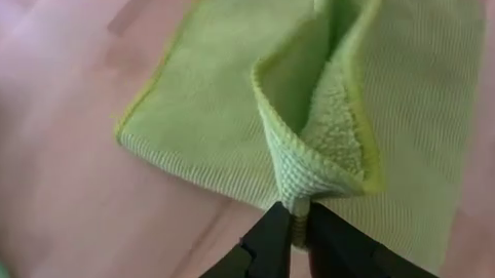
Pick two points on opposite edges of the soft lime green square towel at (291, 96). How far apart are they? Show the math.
Real size ≈ 16.9 cm
Edge pixels: (156, 70), (469, 131)
Apparent size = sqrt((469 - 156)^2 + (131 - 70)^2) = 319 px
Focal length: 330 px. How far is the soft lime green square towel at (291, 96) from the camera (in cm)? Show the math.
Depth = focal length * real size / apparent size = 330 * 16.9 / 319 = 17.5 cm
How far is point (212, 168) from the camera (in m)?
0.171
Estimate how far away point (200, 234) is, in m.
0.175
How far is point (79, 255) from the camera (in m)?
0.173
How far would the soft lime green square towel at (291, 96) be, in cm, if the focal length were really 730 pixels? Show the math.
Depth = focal length * real size / apparent size = 730 * 16.9 / 319 = 38.7 cm
